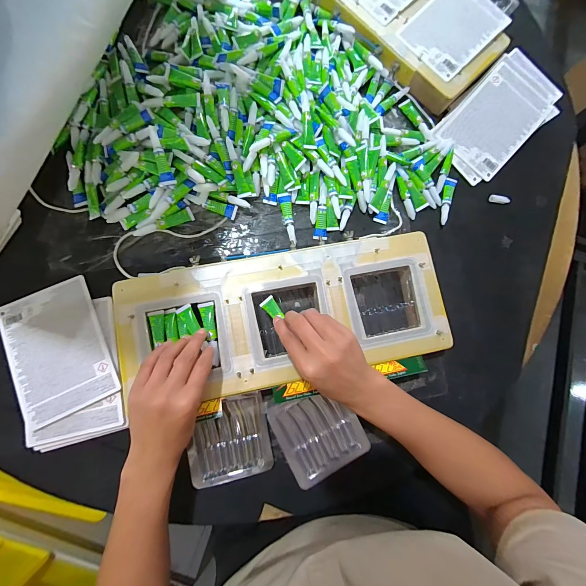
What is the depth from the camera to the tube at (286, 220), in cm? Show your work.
Edge pixels: (283, 193), (292, 248)
True size across the line of sight ≈ 8.3 cm
Size in pixels = √((292 - 283)² + (248 - 193)²) = 56 px
Focal length ≈ 290 px
Distance from the camera = focal length · true size / size in pixels = 290 · 8.3 / 56 = 43.0 cm
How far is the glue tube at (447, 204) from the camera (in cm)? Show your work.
Edge pixels: (452, 178), (440, 225)
True size across the line of sight ≈ 7.7 cm
Size in pixels = √((452 - 440)² + (225 - 178)²) = 49 px
Distance from the camera = focal length · true size / size in pixels = 290 · 7.7 / 49 = 45.6 cm
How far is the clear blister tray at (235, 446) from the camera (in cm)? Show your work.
Edge pixels: (187, 450), (269, 433)
True size across the line of sight ≈ 11.0 cm
Size in pixels = √((269 - 187)² + (450 - 433)²) = 84 px
Distance from the camera = focal length · true size / size in pixels = 290 · 11.0 / 84 = 38.0 cm
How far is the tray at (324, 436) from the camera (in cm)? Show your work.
Edge pixels: (273, 404), (315, 485)
True size across the line of sight ≈ 11.8 cm
Size in pixels = √((315 - 273)² + (485 - 404)²) = 91 px
Distance from the camera = focal length · true size / size in pixels = 290 · 11.8 / 91 = 37.6 cm
